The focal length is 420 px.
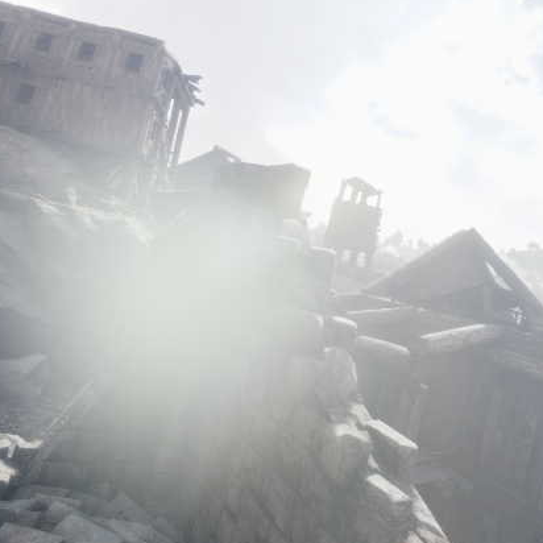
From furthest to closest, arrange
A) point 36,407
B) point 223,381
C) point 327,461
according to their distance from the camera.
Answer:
point 36,407
point 223,381
point 327,461

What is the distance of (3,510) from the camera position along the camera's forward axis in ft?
16.8

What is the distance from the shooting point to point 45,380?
432 inches

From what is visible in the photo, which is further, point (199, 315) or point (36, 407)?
point (36, 407)

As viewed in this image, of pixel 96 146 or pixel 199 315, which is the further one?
pixel 96 146

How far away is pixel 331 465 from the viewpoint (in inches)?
156

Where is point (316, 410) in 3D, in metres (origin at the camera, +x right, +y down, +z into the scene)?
(0.46, 1.33, 4.36)

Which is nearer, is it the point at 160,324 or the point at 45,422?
the point at 160,324

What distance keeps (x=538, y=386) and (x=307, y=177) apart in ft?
19.8

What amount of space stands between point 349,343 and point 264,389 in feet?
3.76

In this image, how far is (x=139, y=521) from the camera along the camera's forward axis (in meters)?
5.79

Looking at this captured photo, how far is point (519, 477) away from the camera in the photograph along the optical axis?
8.32 meters

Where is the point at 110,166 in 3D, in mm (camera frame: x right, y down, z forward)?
(-7587, -5026, 19597)

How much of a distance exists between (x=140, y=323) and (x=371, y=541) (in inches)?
165

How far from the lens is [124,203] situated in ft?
59.2

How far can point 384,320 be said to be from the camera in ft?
34.3

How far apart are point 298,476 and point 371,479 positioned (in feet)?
3.22

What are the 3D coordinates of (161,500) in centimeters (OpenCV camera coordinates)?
(-155, 318, 655)

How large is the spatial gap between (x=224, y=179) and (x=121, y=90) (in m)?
15.5

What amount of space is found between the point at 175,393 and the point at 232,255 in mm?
2198

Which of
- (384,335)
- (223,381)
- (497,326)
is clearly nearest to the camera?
(223,381)

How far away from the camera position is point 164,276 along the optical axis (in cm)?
646

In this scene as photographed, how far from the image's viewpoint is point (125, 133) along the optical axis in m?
19.5
